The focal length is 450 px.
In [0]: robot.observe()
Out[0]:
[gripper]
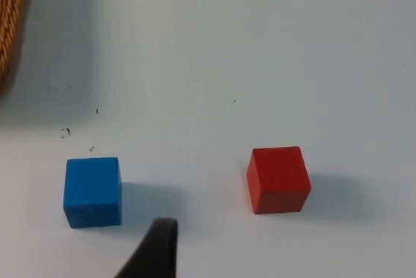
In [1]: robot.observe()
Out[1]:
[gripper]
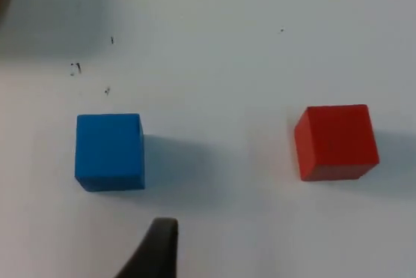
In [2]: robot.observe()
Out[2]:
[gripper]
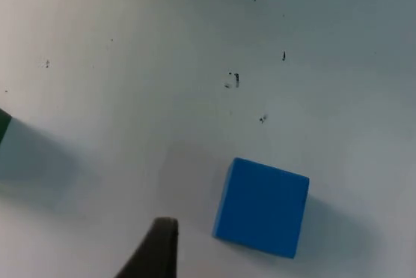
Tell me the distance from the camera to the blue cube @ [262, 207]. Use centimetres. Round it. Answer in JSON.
{"answer_cm": 28}
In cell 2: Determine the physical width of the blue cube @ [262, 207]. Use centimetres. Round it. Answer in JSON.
{"answer_cm": 5}
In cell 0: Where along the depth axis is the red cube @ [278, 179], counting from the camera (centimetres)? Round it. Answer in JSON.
{"answer_cm": 43}
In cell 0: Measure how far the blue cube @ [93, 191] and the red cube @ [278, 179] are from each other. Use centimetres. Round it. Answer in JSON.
{"answer_cm": 17}
